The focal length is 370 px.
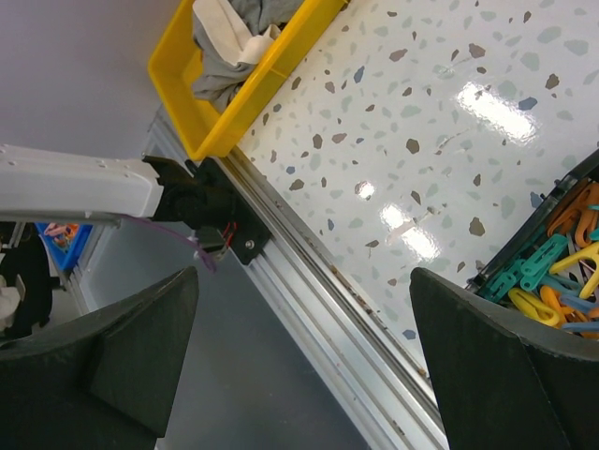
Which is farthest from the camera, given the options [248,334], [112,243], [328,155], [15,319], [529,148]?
[15,319]

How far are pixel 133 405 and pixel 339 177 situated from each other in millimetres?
412

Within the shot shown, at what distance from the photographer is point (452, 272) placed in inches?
15.43

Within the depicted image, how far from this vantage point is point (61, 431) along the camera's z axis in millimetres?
69

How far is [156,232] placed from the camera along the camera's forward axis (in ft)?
2.367

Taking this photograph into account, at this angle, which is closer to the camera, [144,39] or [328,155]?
[328,155]

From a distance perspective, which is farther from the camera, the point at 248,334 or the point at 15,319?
the point at 15,319

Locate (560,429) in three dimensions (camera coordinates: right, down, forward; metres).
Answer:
(0.045, 0.035, 0.065)

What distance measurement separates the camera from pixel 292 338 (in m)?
0.513

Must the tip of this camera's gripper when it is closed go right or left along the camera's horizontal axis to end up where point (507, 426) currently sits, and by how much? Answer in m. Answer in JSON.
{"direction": "right", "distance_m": 0.044}

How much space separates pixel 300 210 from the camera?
516 millimetres

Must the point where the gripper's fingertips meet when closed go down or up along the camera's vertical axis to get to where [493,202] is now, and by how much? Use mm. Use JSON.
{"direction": "up", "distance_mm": 47}

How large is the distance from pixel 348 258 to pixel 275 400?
237 millimetres

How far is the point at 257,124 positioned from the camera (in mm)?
571

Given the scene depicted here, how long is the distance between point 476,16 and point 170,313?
16.89 inches

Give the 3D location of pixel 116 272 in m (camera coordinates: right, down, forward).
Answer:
(-0.422, 0.092, 0.812)

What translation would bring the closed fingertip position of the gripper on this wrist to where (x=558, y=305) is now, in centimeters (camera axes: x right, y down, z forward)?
(21.4, 4.5, 15.8)

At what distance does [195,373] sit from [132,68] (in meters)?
0.545

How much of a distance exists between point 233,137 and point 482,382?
54.3 cm

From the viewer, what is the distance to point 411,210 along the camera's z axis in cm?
42.1

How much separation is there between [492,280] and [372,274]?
0.150 m

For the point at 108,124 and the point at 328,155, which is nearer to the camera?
the point at 328,155

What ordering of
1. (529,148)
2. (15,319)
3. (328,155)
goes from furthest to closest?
(15,319), (328,155), (529,148)

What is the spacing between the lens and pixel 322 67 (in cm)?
50.0

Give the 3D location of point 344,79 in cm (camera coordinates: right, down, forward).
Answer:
(4.9, -19.7, 47.9)

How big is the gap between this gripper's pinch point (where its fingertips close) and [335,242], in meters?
0.333

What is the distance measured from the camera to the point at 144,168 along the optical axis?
1.489ft
